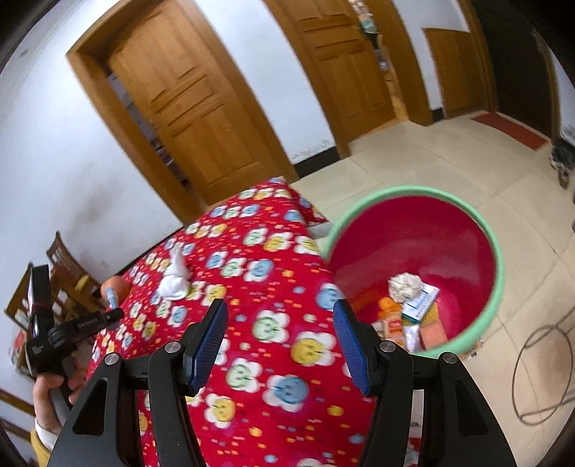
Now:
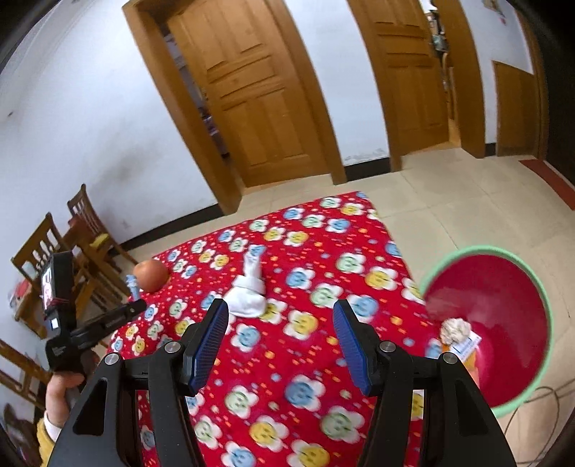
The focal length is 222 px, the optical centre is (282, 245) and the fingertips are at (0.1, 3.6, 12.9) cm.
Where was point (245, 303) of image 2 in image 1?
[172, 287]
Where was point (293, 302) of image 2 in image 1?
[210, 279]
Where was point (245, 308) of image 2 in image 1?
[174, 292]
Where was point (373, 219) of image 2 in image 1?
[279, 197]
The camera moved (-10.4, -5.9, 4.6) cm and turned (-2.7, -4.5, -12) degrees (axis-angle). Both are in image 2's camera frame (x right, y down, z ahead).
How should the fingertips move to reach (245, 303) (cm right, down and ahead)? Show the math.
Match in image 1: (172, 287)
Lens distortion: too large to triangulate
Depth ≈ 27.2 cm
Right of the camera ≈ -4.7 cm
Down from the camera ≈ 7.3 cm
From the fingertips = (right, down, depth) − fingertips = (-4.7, 7.3, 27.2) − (0.1, 3.6, 12.9) = (-4.8, 3.7, 14.3) cm
Between the fingers? no
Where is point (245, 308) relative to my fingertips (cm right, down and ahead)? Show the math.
Match in image 1: (174, 292)
Lens distortion: too large to triangulate
Depth ≈ 27.5 cm
Right of the camera ≈ -4.8 cm
Down from the camera ≈ 8.1 cm
From the fingertips = (right, down, depth) − fingertips = (-4.8, 8.1, 27.5) − (0.1, 3.6, 12.9) = (-4.9, 4.5, 14.6) cm
Between the fingers? no
